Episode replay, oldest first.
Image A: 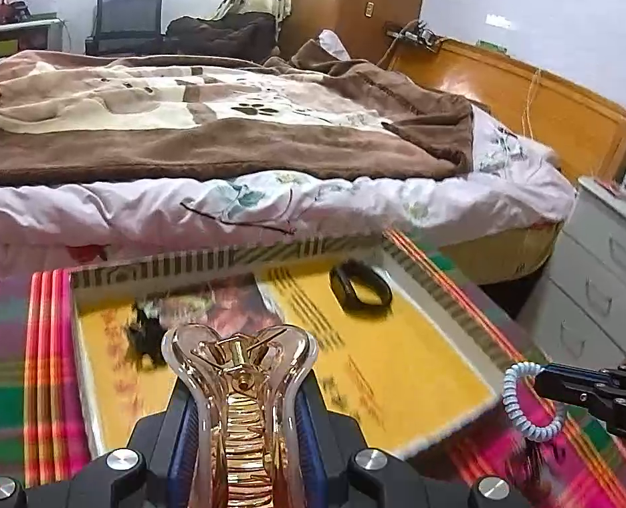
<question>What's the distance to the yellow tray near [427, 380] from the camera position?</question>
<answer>Approximately 327 mm.</answer>
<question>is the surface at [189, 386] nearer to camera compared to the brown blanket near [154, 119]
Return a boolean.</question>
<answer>True</answer>
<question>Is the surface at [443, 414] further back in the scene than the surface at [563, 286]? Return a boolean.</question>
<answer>False</answer>
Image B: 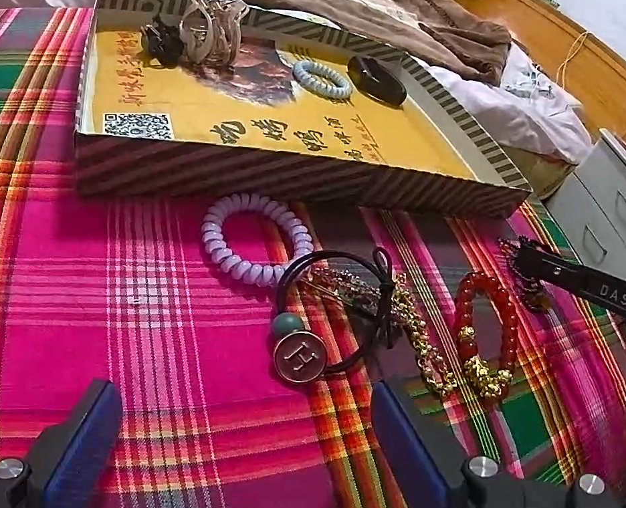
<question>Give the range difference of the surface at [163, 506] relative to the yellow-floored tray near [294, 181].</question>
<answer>Looks like -99 mm.</answer>
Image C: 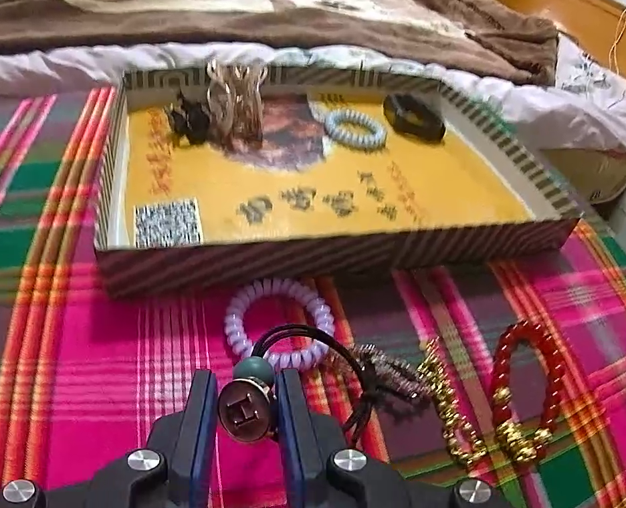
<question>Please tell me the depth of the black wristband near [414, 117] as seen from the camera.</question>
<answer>Maybe 381 mm.</answer>
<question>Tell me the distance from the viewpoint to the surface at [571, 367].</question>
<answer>Roughly 208 mm.</answer>
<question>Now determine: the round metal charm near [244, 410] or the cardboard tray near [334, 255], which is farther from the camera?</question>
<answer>The cardboard tray.</answer>
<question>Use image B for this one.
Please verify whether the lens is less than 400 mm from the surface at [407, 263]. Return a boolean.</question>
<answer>True</answer>
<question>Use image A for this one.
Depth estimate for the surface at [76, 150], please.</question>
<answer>Approximately 661 mm.</answer>
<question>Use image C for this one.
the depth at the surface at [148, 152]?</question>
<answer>276 mm, roughly.</answer>
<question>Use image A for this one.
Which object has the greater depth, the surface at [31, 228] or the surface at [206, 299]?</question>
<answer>The surface at [31, 228] is deeper.</answer>
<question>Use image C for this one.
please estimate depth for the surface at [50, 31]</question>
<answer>About 556 mm.</answer>
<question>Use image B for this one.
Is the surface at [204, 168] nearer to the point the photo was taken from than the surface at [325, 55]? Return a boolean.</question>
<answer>True</answer>
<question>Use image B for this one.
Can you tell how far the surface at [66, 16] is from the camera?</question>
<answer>That's 276 mm.</answer>
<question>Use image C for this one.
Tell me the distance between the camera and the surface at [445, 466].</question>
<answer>157 mm, roughly.</answer>
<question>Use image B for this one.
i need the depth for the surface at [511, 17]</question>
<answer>It's about 1551 mm away.</answer>
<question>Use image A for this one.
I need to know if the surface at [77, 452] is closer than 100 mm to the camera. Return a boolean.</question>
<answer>False</answer>
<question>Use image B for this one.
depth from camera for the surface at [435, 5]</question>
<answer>1394 mm or so.</answer>
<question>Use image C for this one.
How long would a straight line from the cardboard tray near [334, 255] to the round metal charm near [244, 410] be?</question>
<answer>Approximately 109 mm.</answer>
